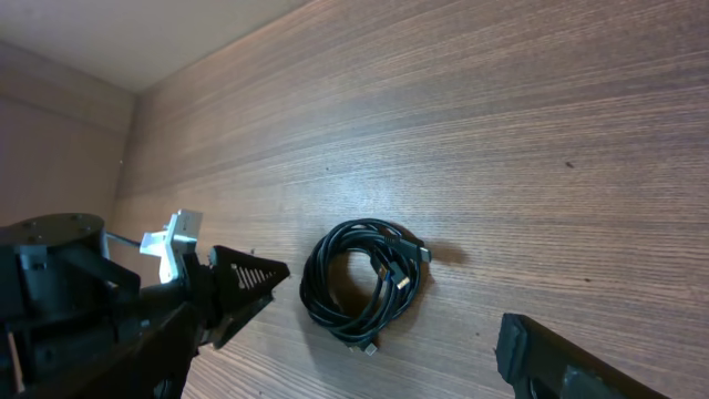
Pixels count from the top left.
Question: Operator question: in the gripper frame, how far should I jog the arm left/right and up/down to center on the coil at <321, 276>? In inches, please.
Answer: left by 1.3 in, then down by 6.6 in

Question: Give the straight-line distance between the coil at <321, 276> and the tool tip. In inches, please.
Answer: 11.8 in

